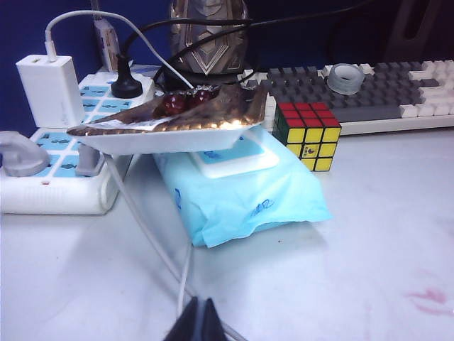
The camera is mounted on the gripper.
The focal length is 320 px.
(1) What is the fingertip distance to the light-blue tissue pack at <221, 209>? No need to be exact.
Solution: approximately 6 in
(2) Is the power strip at <54, 191> on the left or right of the gripper as seen in the photo?
Solution: left
(3) Is the pointing axis of your fingers within 2 in of the colour cube? (Y/N)
Solution: N
(4) In gripper-forward terms, how far away is the power strip at <54, 191> from the tips? No need to be exact.
Solution: approximately 6 in
